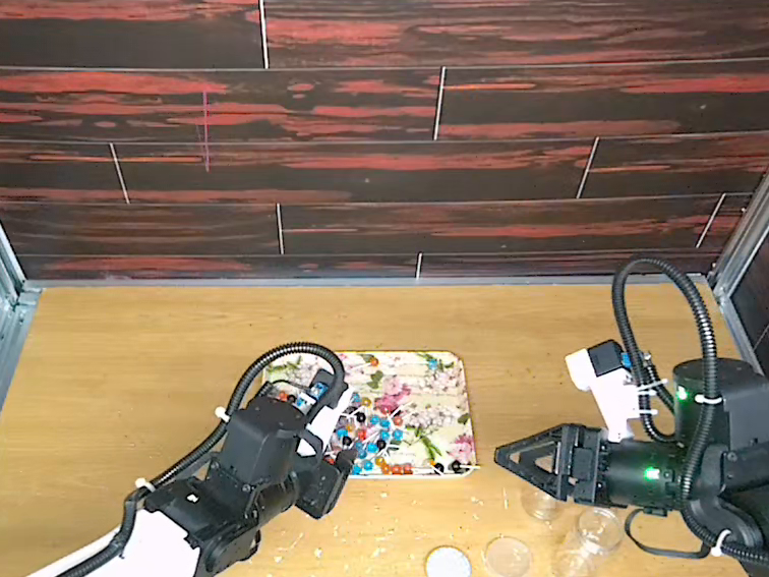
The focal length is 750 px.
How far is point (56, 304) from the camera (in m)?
1.208
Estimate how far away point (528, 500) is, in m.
0.977
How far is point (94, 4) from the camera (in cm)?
88.1
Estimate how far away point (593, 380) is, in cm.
66.6
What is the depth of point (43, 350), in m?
1.144
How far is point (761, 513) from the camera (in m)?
0.513
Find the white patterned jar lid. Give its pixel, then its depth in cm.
(449, 571), 90.7 cm
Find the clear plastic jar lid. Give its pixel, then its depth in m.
(508, 559), 0.926 m
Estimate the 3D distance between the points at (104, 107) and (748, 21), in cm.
81.7
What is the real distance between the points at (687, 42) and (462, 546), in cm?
68.7
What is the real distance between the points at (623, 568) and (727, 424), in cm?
43.0
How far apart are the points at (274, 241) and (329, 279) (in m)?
0.115
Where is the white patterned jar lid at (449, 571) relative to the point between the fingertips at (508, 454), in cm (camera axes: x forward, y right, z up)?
18.4, -2.8, -16.7
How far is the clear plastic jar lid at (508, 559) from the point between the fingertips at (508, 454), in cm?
26.1
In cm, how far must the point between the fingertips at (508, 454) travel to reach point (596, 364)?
12.3
